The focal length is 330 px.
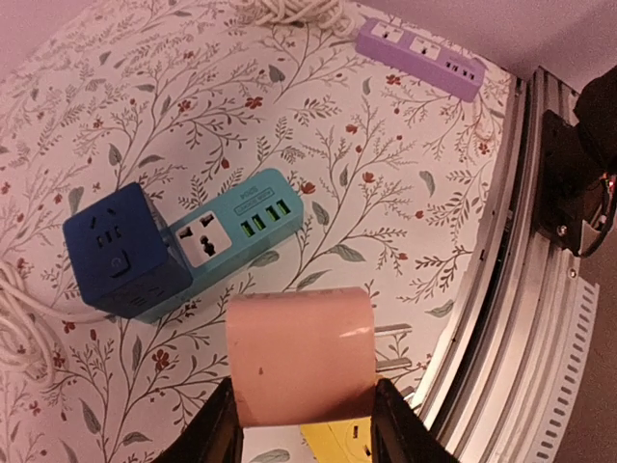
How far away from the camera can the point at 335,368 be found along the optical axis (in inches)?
3.38

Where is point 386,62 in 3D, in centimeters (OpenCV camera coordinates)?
(9.7, -19.7, 35.4)

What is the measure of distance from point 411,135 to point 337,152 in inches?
3.24

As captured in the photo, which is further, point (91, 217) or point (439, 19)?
point (439, 19)

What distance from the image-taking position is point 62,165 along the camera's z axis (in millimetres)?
287

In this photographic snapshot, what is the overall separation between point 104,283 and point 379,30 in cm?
37.9

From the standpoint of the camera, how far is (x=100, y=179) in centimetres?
28.1

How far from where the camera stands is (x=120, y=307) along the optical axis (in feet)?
0.58

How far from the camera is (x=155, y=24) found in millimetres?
381

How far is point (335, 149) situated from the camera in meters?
0.30

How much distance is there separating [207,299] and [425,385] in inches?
7.26

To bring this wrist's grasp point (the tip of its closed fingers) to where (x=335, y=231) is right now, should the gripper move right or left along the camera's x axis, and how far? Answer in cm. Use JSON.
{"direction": "right", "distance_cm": 2.5}

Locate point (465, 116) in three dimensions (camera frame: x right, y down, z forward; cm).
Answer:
(18.3, -12.7, 33.4)

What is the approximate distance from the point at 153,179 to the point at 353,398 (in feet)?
0.88

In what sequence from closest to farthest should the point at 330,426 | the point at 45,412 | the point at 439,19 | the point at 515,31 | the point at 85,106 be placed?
1. the point at 330,426
2. the point at 45,412
3. the point at 85,106
4. the point at 515,31
5. the point at 439,19

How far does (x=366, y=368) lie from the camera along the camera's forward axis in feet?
0.28

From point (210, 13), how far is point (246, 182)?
0.32m

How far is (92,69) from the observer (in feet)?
1.13

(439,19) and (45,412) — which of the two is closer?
(45,412)

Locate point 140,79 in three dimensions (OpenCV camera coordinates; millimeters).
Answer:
(-199, -176, 335)

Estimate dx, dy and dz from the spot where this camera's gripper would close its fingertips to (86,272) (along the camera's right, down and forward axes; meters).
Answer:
(-0.125, -0.027, 0.065)

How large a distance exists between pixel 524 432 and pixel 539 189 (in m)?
0.25

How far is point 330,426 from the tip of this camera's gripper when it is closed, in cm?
9.4

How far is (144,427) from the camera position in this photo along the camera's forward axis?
0.20 m

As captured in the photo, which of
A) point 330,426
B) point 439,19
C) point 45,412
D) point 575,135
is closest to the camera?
point 330,426

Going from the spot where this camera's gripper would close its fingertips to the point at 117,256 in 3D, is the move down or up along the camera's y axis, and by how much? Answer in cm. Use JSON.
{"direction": "up", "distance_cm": 3.6}

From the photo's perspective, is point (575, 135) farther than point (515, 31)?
No
